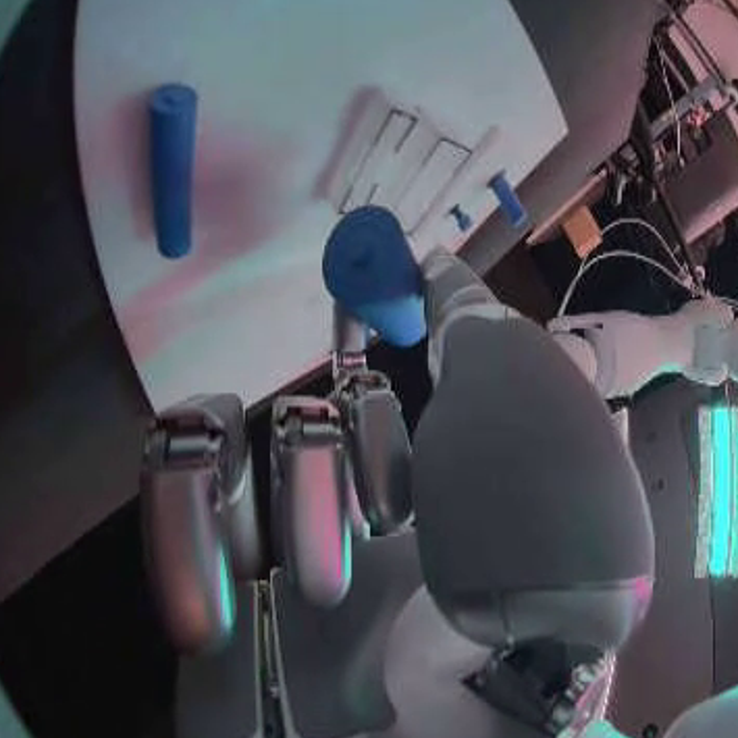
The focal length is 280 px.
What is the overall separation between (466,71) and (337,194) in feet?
0.294

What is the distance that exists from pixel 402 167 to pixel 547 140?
0.225 m

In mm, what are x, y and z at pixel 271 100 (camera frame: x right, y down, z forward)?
(-39, -78, 83)

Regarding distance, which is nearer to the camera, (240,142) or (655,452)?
(240,142)

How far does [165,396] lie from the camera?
0.618 feet

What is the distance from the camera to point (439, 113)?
132 mm

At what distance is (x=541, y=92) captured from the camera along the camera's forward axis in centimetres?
15.2

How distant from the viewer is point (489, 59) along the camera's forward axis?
109 millimetres

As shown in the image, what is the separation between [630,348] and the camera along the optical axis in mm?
300

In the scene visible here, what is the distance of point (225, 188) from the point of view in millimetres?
103

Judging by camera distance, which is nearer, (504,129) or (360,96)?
(360,96)

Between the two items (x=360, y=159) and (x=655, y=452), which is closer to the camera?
(x=360, y=159)

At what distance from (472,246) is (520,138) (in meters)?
0.220

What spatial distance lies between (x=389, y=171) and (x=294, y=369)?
258 mm

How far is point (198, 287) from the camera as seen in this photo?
13.7 centimetres

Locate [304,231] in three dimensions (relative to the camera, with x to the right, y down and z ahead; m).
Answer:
(-0.040, -0.065, 0.160)

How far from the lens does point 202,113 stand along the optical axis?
7.2 centimetres
